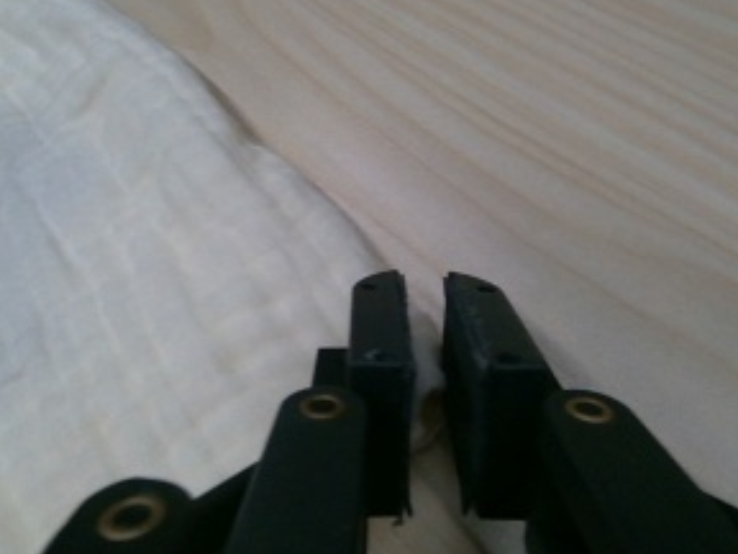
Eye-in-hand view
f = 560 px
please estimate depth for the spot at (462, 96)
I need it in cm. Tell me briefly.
Looks like 14.7 centimetres.
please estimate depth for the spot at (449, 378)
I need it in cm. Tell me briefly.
Looks like 8.7 centimetres.
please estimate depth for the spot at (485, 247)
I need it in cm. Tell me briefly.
Looks like 12.5 centimetres.
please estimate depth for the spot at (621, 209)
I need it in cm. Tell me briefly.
Looks like 12.7 centimetres.
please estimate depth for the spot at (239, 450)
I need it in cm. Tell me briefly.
Looks like 8.8 centimetres.
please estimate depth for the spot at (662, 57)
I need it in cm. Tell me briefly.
Looks like 14.6 centimetres.
